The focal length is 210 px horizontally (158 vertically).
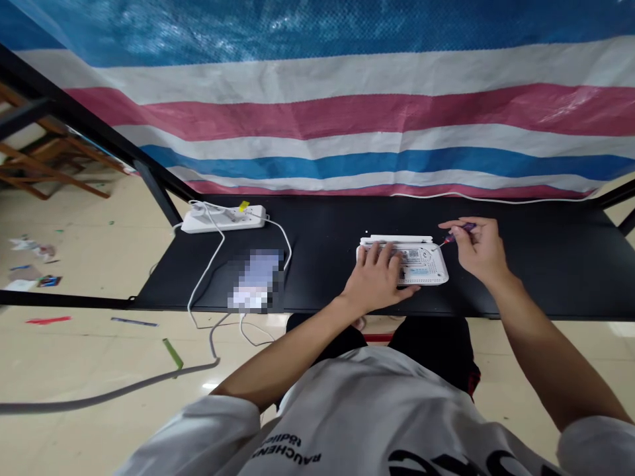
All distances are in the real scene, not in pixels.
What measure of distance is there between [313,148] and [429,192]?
33.8cm

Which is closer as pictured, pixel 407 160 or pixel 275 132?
pixel 275 132

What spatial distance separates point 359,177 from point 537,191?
0.465m

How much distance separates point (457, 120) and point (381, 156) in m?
0.153

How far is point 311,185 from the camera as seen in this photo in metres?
0.547

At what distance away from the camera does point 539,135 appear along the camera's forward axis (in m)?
0.291

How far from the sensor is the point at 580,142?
0.905 ft

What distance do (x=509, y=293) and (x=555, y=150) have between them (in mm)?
349

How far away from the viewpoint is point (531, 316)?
24.9 cm

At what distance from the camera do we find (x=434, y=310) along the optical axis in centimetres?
39.6

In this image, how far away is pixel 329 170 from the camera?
48.1 centimetres

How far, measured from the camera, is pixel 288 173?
1.694ft

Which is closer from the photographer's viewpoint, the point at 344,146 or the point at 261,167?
the point at 344,146

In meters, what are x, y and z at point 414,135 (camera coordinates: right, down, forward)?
(0.177, -0.249, 0.357)

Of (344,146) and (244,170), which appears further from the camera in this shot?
(244,170)

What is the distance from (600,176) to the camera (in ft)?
1.136

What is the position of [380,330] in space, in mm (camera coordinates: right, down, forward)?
(308, 594, 981)

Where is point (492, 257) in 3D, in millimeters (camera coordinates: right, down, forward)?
(265, 39, 274)

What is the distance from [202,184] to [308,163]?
38.4 centimetres

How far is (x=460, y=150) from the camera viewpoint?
38.1 centimetres

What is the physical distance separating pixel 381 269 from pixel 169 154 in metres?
0.606
